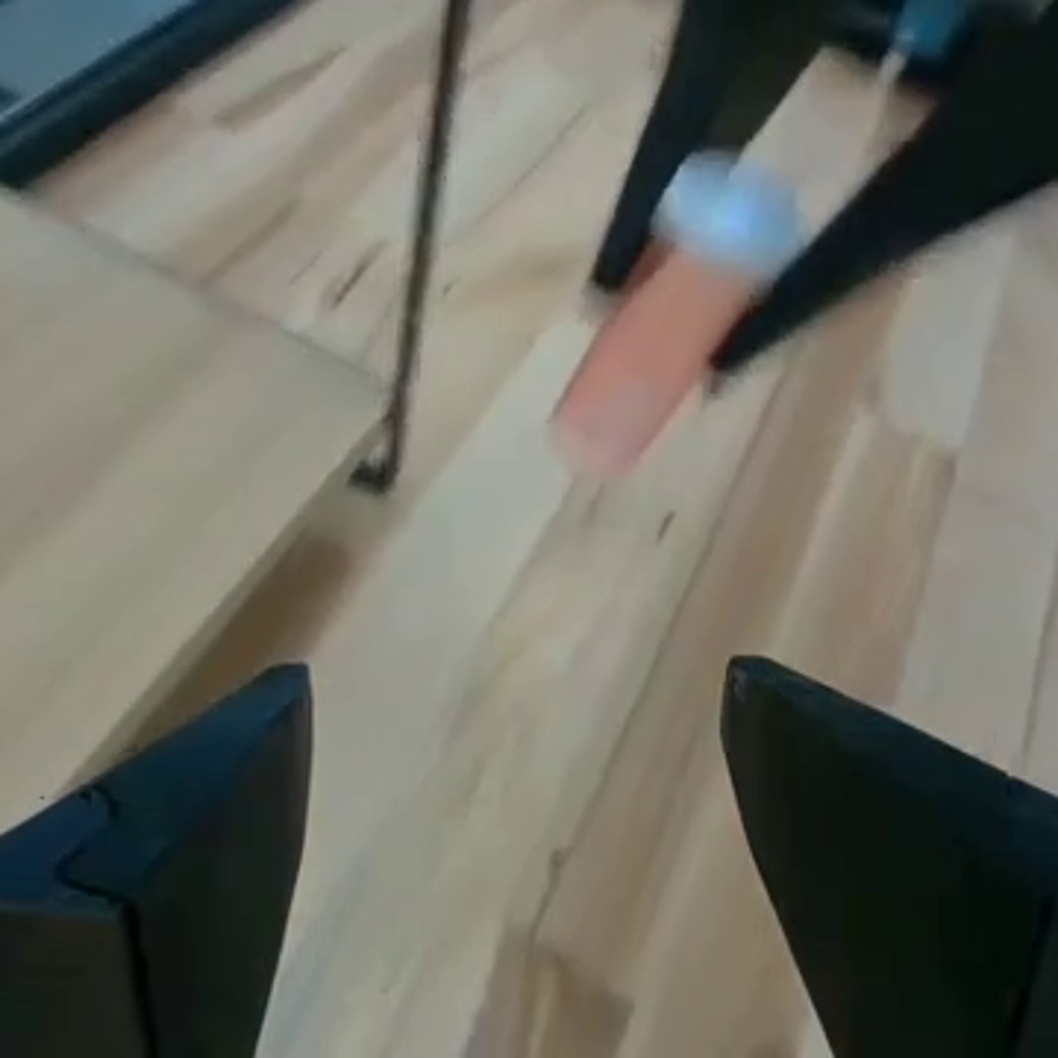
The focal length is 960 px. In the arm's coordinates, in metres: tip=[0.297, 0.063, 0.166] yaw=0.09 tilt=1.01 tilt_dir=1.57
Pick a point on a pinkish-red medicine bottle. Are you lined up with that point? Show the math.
Pinkish-red medicine bottle: pixel (642, 351)
Spot straight below the gripper: (372, 1015)
Offset right in the picture ≈ 0.034 m
Offset up in the picture ≈ 0.089 m
Picture right, in the arm's axes = (cos(yaw), sin(yaw)) = (cos(0.09), sin(0.09)) = (0.996, 0.090)
Picture up, in the arm's axes = (-sin(yaw), cos(yaw)) = (-0.090, 0.996)
Move = offset right × picture right + offset up × picture up = 0.034 × (0.996, 0.090) + 0.089 × (-0.090, 0.996) = (0.026, 0.092) m
Target = tip + move = (0.297, 0.063) + (0.026, 0.092) = (0.323, 0.155) m
Distance to move = √(0.026² + 0.092²) = 0.096 m
Lined up (within 0.02 m)? 0.096 ≥ 0.02, so no
